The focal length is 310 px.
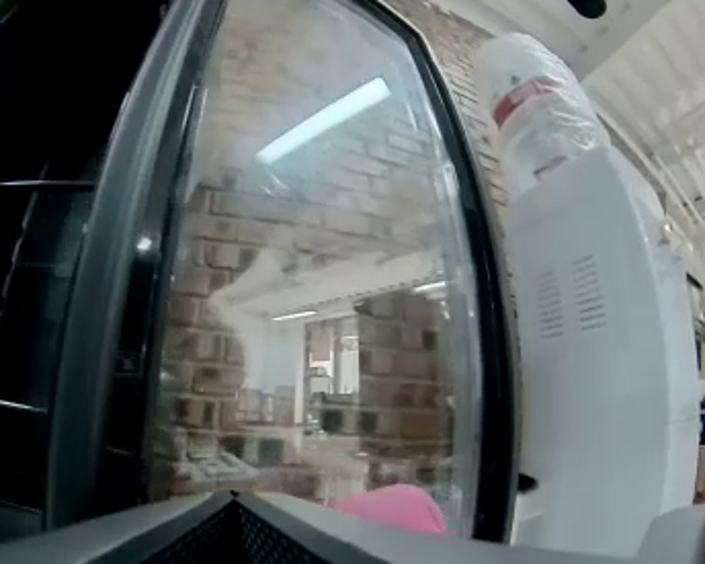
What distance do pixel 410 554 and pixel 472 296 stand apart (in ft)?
1.040

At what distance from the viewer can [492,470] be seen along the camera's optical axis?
28.0 cm

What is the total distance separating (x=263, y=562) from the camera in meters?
0.068

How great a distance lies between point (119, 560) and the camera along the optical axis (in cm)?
3.8

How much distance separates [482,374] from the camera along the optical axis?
0.319 meters

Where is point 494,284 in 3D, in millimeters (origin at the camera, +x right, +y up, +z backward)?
(151, 1, -345)

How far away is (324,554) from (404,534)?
0.076 ft

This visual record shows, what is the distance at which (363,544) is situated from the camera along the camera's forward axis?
0.064 metres

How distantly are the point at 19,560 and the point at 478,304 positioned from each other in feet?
1.255

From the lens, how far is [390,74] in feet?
1.430

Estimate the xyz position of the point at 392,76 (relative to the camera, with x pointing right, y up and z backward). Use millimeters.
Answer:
(72, 289, -437)

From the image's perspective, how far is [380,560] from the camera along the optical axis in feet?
0.184

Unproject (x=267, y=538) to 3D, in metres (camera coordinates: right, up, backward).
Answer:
(-0.019, -0.075, -0.070)

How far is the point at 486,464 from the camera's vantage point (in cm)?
28.5

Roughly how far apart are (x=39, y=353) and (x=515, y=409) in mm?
628

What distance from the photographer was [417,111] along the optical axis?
43.1 cm
